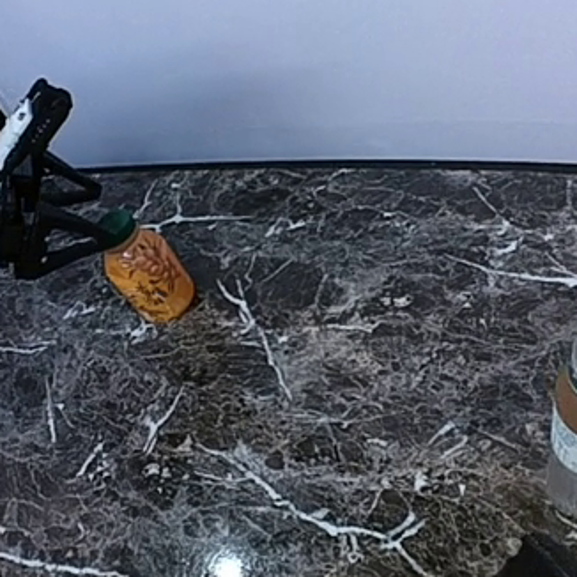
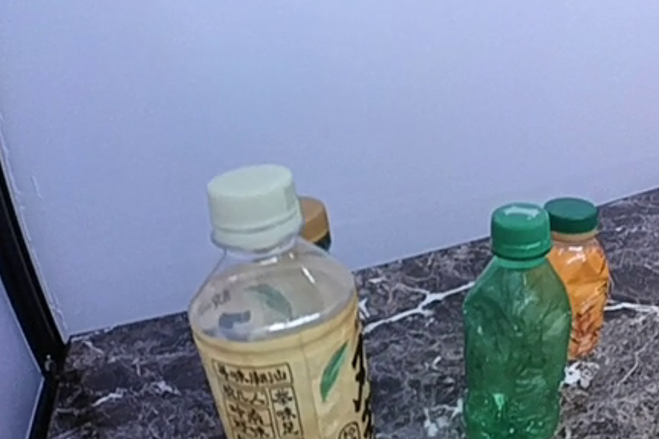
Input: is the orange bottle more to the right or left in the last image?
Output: right
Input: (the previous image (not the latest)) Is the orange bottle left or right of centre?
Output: left
